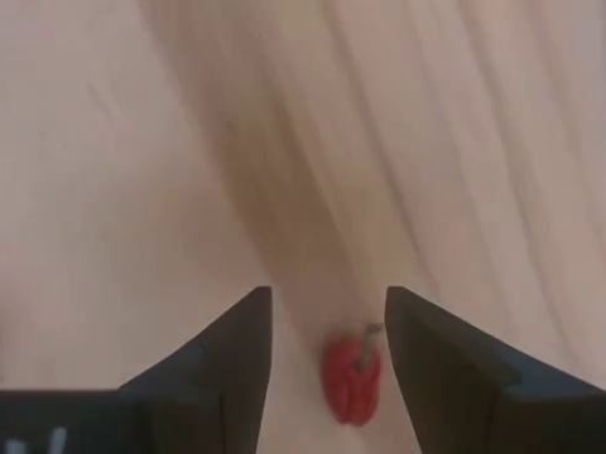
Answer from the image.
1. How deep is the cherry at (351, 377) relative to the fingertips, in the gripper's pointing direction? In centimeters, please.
Approximately 1.9 centimeters.
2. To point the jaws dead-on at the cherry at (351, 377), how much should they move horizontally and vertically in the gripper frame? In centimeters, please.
Right by 0.9 centimeters, down by 4.2 centimeters.
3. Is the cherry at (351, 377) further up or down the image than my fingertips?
Down.
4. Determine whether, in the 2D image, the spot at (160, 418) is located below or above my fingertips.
Below.
